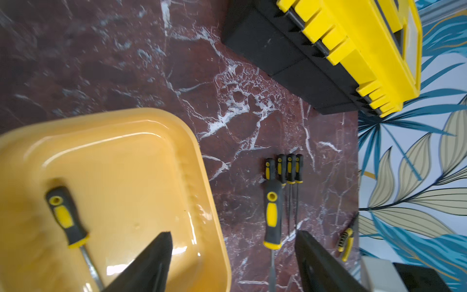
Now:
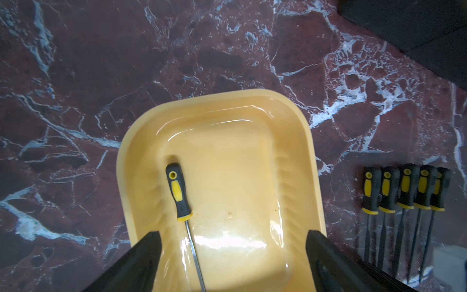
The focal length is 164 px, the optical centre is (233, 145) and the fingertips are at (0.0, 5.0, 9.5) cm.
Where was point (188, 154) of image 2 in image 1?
[77, 174]
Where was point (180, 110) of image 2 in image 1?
[55, 131]
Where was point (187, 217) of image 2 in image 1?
[83, 241]
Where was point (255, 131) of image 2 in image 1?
[156, 142]
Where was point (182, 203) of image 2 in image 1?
[73, 228]
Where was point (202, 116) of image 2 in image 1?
[91, 133]
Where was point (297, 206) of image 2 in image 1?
[201, 204]
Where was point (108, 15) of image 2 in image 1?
out of view
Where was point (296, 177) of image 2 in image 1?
[196, 179]
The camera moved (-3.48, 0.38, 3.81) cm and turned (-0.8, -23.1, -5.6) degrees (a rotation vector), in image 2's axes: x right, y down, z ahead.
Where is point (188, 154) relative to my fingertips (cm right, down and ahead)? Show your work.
In image 1: (77, 174)
Lens distortion: small
Corrected for the turn = (77, 174) rotated by (0.8, 23.1, 5.6) degrees = (171, 156)
Shift in x = 171 - 188 = -17 px
Pixels from centre = 171 - 233 = -62 px
Depth = (focal length * move right - pixels from centre * move ahead) / shift = (164 * (-3.48) - (-62) * 3.81) / (-17) = (-570.72 - (-236.22)) / (-17) = -334.5 / (-17) = 19.7 cm
Right of the camera = (x - centre x) * depth / focal length = (188 - 233) * 19.7 / 164 = -5.4 cm
Down from the camera = (y - centre y) * depth / focal length = (154 - 145) * 19.7 / 164 = 1.1 cm
Offset = (right, down, depth) - fingertips = (-5.4, 1.1, 19.7) - (0.0, 5.0, 9.5) = (-5.4, -3.9, 10.2) cm
Between the fingers? no
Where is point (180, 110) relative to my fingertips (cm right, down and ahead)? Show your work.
In image 1: (55, 131)
Lens distortion: small
Corrected for the turn = (55, 131) rotated by (0.8, 23.1, 5.6) degrees = (160, 122)
Shift in x = 160 - 180 = -20 px
Pixels from centre = 160 - 233 = -73 px
Depth = (focal length * move right - pixels from centre * move ahead) / shift = (164 * (-3.48) - (-73) * 3.81) / (-20) = (-570.72 - (-278.13)) / (-20) = -292.59 / (-20) = 14.6 cm
Right of the camera: about -4.8 cm
Down from the camera: about -2.9 cm
Offset = (right, down, depth) - fingertips = (-4.8, -2.9, 14.6) - (0.0, 5.0, 9.5) = (-4.8, -7.9, 5.1) cm
Between the fingers? no
